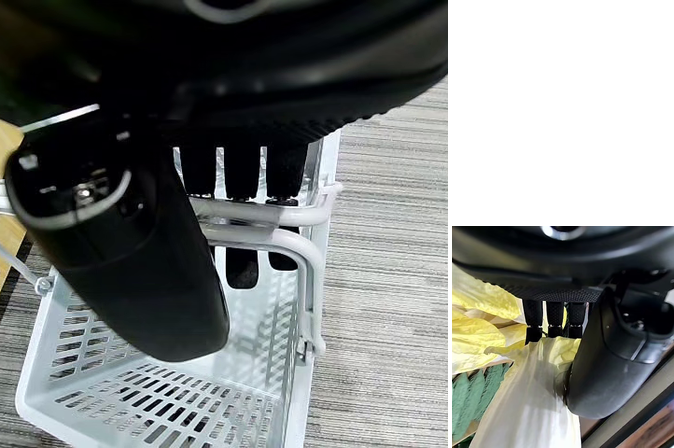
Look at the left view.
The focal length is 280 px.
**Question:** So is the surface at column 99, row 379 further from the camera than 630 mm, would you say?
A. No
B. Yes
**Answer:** A

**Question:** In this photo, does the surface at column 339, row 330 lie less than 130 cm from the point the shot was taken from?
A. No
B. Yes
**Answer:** B

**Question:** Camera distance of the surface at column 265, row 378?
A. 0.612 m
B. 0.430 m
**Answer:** B

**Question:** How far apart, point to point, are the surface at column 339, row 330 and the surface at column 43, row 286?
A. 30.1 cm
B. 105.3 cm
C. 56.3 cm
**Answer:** C

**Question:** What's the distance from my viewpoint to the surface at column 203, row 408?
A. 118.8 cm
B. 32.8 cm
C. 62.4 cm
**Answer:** B

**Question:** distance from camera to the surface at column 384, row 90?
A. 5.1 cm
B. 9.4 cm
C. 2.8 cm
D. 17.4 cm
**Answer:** A

